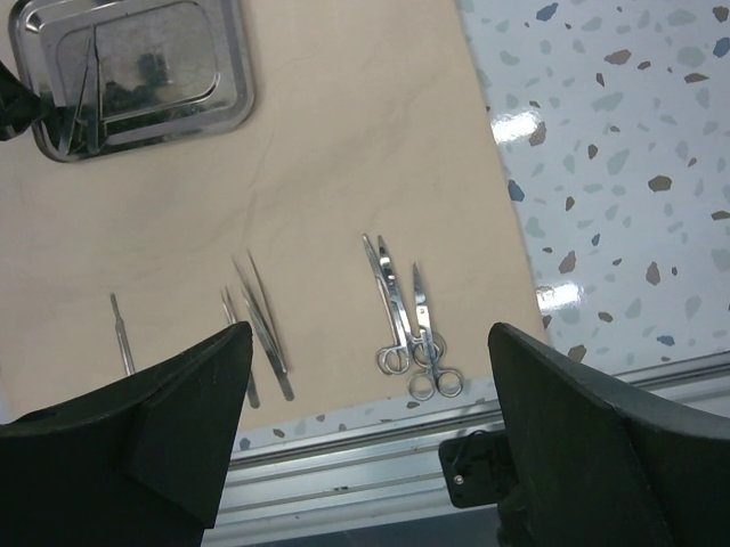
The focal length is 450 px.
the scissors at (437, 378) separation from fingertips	12 inches
